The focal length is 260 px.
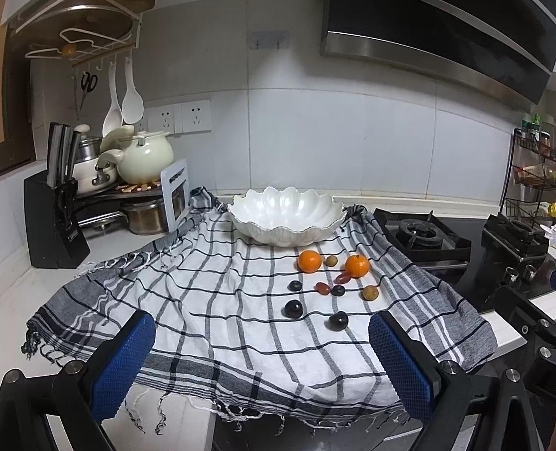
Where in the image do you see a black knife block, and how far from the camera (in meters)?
(54, 222), 0.407 meters

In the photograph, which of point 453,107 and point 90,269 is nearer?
point 90,269

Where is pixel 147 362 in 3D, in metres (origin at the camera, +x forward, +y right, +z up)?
(0.269, -0.166, -0.175)

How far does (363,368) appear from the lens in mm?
282

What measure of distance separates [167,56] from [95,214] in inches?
20.37

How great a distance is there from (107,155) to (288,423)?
0.629m

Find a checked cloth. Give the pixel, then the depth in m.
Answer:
[223,310], 0.383 m

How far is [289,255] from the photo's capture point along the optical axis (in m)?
0.543

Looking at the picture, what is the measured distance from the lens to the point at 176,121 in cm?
66.9

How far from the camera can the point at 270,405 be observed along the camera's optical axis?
262 millimetres

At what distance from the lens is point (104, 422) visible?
0.181 metres

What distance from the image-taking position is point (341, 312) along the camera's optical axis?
0.355 metres

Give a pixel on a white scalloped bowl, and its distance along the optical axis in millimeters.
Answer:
[288, 216], 715 millimeters

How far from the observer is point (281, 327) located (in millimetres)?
355

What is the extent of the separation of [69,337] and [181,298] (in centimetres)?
21.3

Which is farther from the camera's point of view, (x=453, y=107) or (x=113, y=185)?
(x=453, y=107)

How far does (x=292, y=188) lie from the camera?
75.0 cm

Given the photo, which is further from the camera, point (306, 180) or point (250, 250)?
point (306, 180)

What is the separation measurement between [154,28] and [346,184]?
0.772 m

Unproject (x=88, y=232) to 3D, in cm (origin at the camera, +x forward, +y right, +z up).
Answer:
(63.7, -57.4, -1.5)
